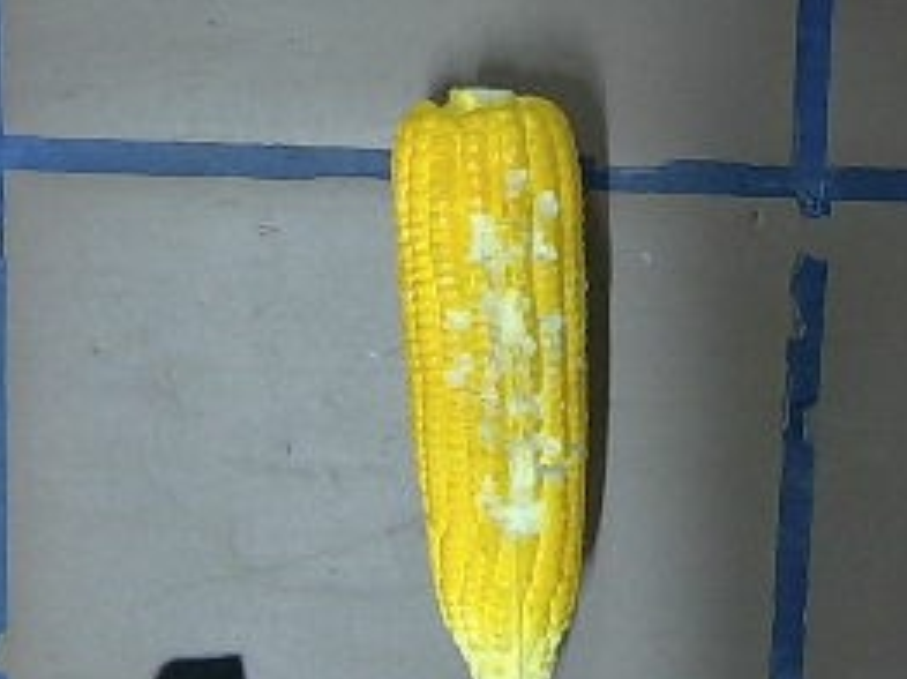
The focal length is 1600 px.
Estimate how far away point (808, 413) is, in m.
0.471
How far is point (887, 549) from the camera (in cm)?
47.7
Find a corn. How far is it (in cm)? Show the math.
Pixel: (489, 195)
Endpoints: (413, 415), (586, 404)
Size in the image = sqrt((586 - 413)^2 + (415 - 404)^2) = 173 px
Real size: about 4.6 cm
Depth = focal length * real size / size in the image = 1600 * 4.6 / 173 = 42.5 cm
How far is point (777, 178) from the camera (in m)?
0.462
